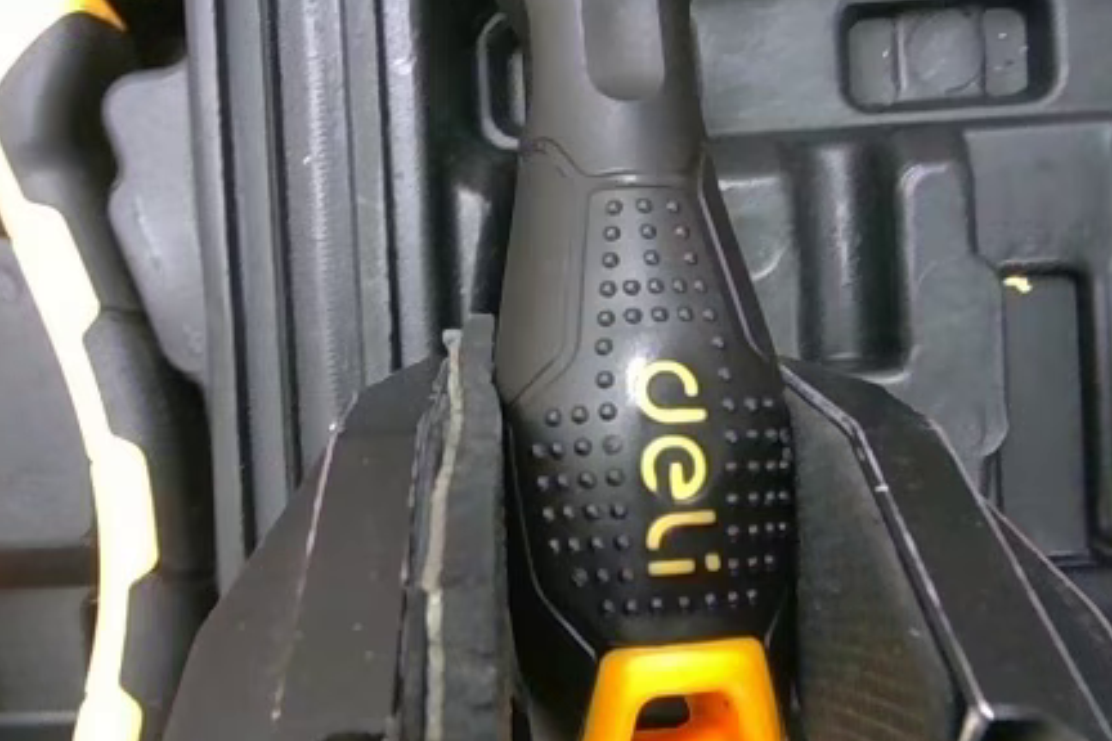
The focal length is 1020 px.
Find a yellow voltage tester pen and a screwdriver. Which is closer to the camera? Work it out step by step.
Yellow voltage tester pen: pixel (21, 52), depth ≈ 11.3 cm
Screwdriver: pixel (652, 528), depth ≈ 7.5 cm
Comparison: 7.5 < 11.3
Closer to the camera: screwdriver
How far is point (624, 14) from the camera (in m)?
0.087
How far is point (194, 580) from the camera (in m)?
0.116
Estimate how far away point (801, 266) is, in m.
0.114
